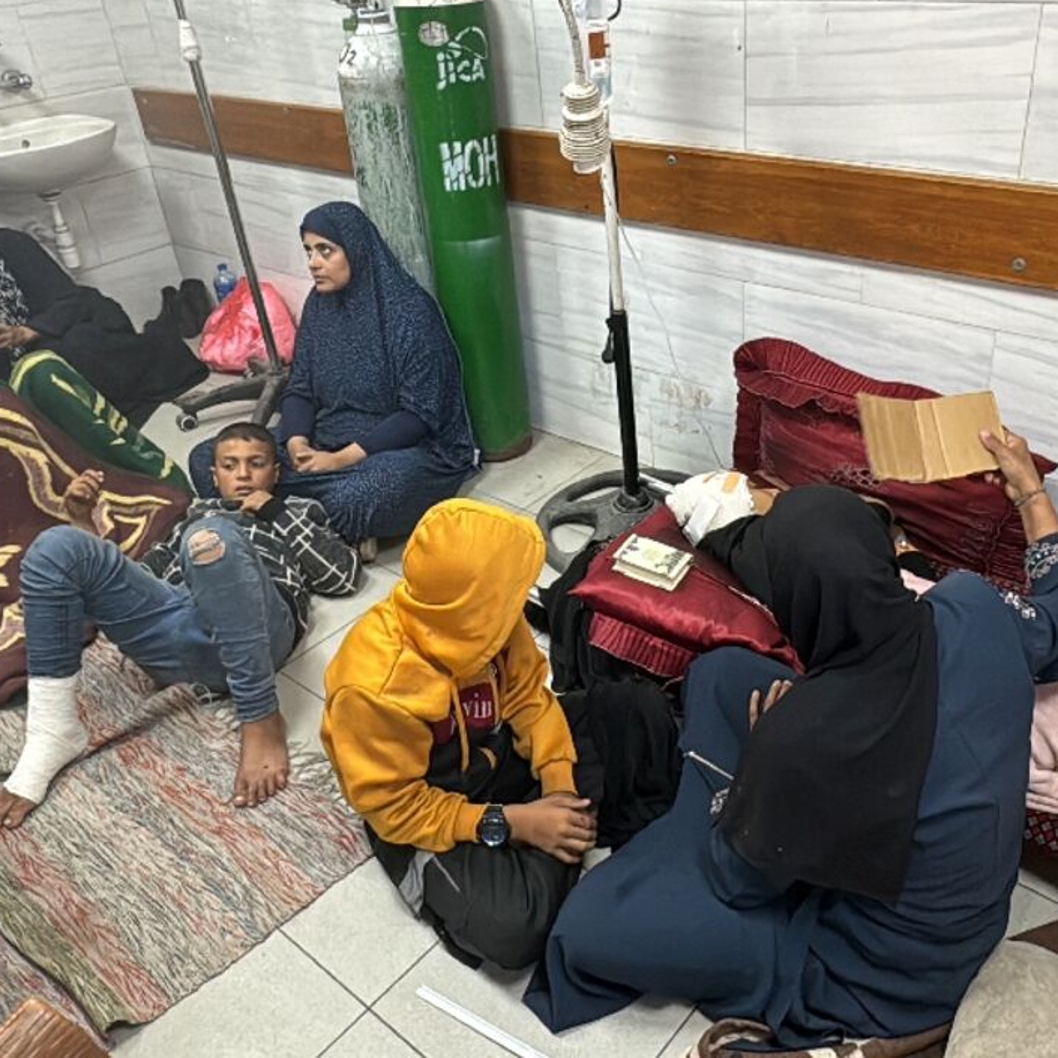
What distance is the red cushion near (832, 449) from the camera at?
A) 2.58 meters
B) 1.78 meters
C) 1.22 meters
A
